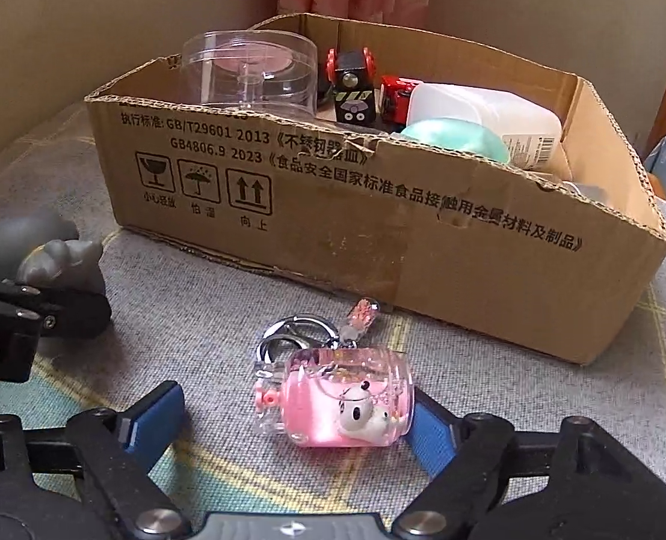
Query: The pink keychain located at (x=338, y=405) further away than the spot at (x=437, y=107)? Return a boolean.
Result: False
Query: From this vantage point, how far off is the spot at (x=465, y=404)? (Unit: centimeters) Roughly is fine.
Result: 16 cm
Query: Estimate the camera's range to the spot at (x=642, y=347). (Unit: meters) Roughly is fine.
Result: 0.19 m
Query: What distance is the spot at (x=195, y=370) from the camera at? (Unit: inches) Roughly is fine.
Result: 6 in
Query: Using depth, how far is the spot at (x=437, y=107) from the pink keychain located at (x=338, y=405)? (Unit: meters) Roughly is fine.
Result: 0.19 m
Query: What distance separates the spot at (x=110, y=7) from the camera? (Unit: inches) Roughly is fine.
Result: 14 in
